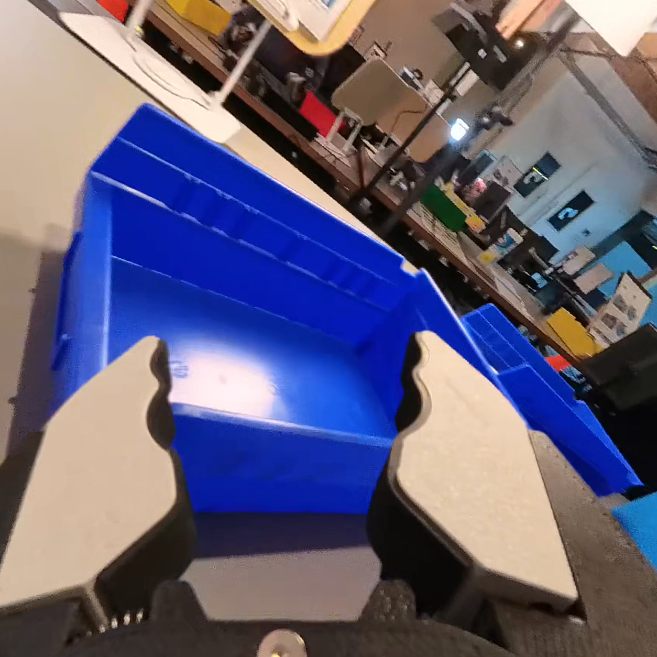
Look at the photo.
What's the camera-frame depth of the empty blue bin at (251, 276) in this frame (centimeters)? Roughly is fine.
35
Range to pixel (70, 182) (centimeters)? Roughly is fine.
32
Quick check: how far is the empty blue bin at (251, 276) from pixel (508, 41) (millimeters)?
1642
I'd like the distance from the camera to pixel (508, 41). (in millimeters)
1564
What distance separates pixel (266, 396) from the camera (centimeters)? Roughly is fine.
30
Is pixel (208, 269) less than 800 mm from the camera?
Yes
